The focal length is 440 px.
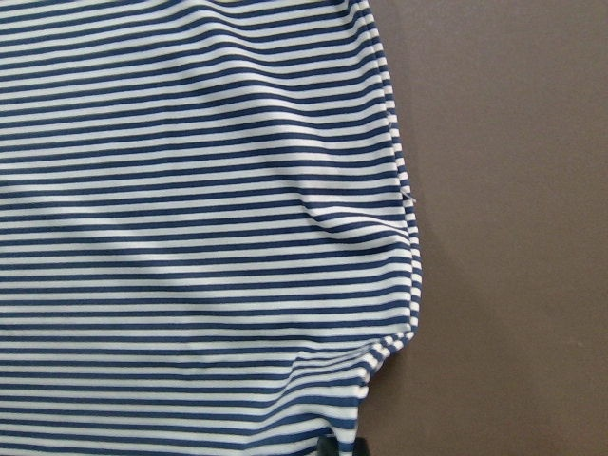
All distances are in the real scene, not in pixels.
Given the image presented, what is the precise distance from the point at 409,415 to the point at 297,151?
0.419 ft

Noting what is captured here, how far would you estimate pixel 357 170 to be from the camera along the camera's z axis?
20.0 cm

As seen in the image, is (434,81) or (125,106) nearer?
(434,81)

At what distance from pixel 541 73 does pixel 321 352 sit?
154mm

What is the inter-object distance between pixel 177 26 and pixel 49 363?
6.95 inches

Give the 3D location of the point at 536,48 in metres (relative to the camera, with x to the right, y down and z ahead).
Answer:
(0.100, -0.077, 0.190)

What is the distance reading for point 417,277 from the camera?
0.624 ft

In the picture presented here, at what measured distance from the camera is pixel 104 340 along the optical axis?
0.696 ft

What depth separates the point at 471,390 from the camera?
19.0cm

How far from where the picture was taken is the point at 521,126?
7.48 inches

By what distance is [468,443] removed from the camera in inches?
7.48

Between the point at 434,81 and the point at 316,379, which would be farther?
the point at 434,81

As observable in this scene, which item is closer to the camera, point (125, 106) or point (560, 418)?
point (560, 418)

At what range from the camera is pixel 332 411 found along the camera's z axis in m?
0.16

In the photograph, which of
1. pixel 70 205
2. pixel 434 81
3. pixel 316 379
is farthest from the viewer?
pixel 70 205

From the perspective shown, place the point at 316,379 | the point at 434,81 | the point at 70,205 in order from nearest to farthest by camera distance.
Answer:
the point at 316,379, the point at 434,81, the point at 70,205

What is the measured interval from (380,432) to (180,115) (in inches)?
6.86

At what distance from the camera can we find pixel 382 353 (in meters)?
0.18

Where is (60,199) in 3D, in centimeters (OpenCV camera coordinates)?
(-12.2, -1.3, 21.9)

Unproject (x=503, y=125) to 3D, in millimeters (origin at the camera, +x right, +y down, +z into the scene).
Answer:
(86, -44, 191)

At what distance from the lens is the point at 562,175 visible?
0.19m

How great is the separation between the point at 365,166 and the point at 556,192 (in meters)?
0.08

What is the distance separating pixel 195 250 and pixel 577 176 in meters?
0.17
